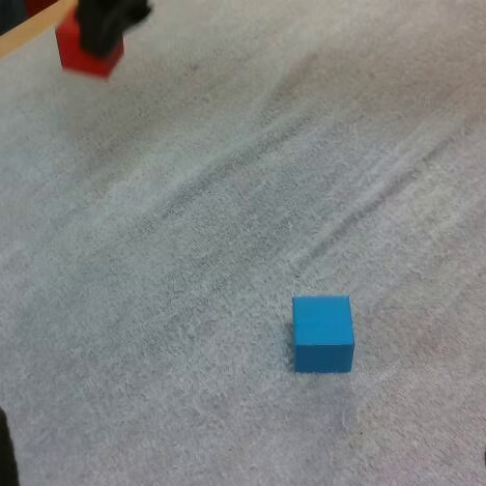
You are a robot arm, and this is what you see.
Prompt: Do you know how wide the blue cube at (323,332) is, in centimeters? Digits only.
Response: 3.9

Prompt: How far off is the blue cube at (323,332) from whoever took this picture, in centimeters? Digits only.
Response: 39.9

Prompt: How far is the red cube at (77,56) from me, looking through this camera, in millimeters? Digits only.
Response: 499

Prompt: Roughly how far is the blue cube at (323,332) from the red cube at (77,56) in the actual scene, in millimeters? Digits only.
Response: 289

